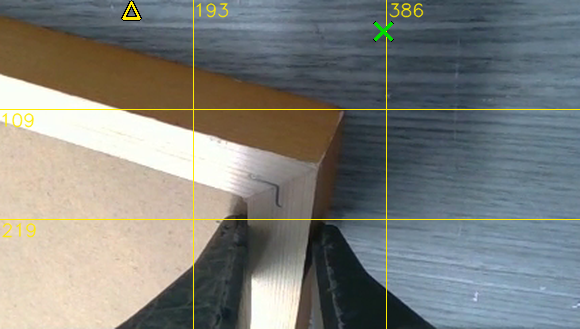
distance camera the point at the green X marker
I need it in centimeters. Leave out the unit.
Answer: 11.3
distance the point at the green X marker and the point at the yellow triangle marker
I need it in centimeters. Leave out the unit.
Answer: 5.7
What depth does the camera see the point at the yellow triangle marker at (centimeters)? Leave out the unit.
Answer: 13.0
